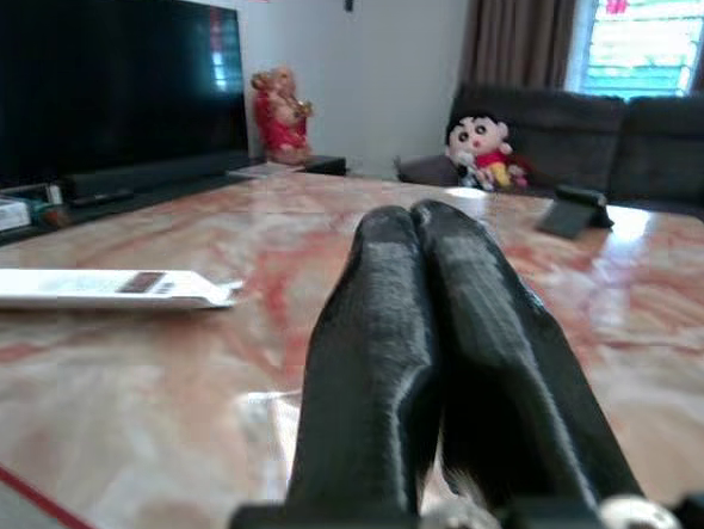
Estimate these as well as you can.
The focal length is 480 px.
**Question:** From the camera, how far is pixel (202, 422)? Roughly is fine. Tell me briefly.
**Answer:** Around 32 cm.

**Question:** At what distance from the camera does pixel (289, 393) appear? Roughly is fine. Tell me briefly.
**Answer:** 35 cm or so.

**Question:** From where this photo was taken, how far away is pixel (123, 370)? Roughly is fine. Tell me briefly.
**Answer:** 38 cm, roughly.

